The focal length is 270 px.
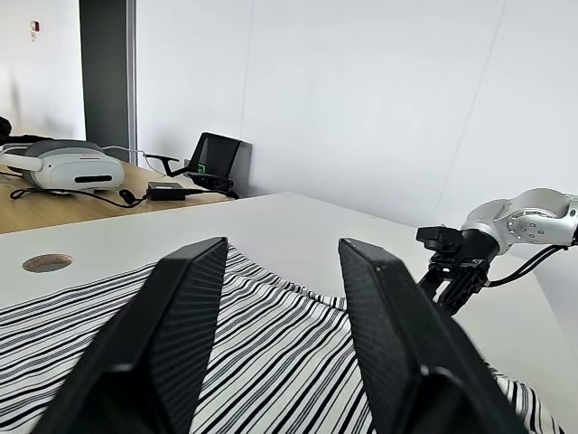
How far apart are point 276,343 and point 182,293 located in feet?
0.775

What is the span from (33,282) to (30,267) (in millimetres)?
39

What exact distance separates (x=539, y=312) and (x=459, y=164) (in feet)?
1.947

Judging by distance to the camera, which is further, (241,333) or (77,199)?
(77,199)

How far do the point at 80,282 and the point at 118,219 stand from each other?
8.38 inches

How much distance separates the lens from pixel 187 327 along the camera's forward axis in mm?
67

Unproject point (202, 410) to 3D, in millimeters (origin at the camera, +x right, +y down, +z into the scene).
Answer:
(-65, 130, 200)

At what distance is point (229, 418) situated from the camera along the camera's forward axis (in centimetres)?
19.8

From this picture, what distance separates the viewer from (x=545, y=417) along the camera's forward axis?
0.826 feet

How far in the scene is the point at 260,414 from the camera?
0.675 feet

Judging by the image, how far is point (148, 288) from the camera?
0.064 m

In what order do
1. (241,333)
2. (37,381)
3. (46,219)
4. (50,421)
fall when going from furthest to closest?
(46,219), (241,333), (37,381), (50,421)

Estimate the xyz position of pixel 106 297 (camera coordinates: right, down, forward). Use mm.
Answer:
(-205, 72, 302)

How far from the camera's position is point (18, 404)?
7.06 inches

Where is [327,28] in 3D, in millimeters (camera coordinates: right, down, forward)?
(135, -779, 1047)

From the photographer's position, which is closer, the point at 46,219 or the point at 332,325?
the point at 332,325

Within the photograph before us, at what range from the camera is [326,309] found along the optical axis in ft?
1.139

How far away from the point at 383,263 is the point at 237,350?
22.9 cm

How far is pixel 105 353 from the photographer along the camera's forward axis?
2.04 inches

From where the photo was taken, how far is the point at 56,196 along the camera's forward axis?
551 mm

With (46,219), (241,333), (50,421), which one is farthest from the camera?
(46,219)

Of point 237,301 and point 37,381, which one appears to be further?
point 237,301

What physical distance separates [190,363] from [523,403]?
0.343 metres
